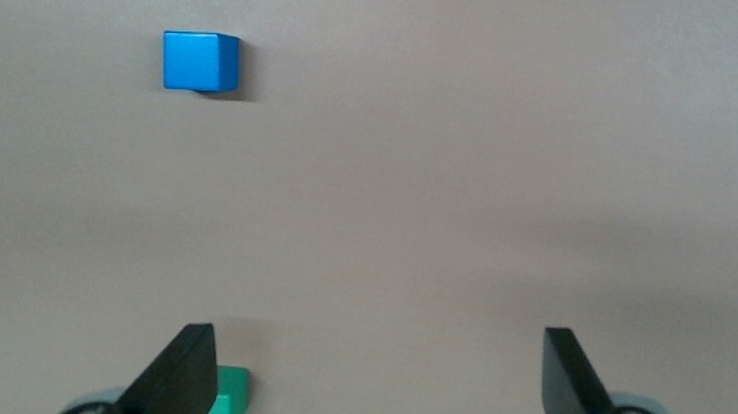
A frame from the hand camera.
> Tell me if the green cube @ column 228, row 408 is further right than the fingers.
No
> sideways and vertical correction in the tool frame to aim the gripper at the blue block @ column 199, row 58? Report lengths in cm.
left by 18.0, up by 9.2
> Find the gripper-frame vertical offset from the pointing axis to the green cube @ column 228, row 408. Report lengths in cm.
down by 23.2
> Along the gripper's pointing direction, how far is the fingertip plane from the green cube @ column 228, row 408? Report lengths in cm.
32.9
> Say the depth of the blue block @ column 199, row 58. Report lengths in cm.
48.2
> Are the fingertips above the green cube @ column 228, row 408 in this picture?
Yes
